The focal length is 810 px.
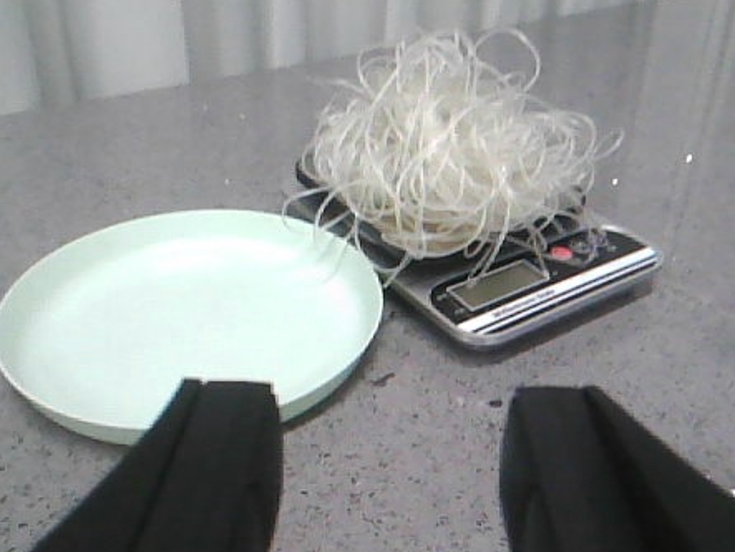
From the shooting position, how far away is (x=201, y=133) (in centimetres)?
65.1

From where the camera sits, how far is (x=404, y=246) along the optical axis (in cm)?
42.2

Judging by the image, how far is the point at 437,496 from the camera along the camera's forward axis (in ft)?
1.077

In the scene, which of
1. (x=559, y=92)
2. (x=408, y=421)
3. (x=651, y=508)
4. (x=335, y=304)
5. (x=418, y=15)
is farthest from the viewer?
(x=418, y=15)

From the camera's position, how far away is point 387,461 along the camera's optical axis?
34.4 centimetres

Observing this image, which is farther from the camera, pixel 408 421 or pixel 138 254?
pixel 138 254

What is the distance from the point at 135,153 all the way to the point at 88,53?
16.3 centimetres

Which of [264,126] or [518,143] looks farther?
[264,126]

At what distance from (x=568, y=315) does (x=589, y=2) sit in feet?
2.301

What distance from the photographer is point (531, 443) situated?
3.88 inches

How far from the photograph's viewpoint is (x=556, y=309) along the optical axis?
0.408 m

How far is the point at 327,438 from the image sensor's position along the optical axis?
14.00 inches

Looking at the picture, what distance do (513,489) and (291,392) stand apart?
0.275 m

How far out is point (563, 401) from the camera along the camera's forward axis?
0.352ft

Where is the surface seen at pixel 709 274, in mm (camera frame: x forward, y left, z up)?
(475, -202, 1)

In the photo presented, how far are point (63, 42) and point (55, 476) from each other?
19.21 inches

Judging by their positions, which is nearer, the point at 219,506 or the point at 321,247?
the point at 219,506

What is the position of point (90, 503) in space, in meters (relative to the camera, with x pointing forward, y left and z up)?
(0.086, 0.028, -0.023)

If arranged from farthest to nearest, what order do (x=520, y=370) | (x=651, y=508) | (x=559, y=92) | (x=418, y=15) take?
(x=418, y=15), (x=559, y=92), (x=520, y=370), (x=651, y=508)

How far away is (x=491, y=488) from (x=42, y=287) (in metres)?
0.251

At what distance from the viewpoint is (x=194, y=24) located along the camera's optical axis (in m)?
0.752

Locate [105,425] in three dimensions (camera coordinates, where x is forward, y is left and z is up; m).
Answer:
(0.332, 0.104, -0.059)

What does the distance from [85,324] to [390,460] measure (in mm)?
177
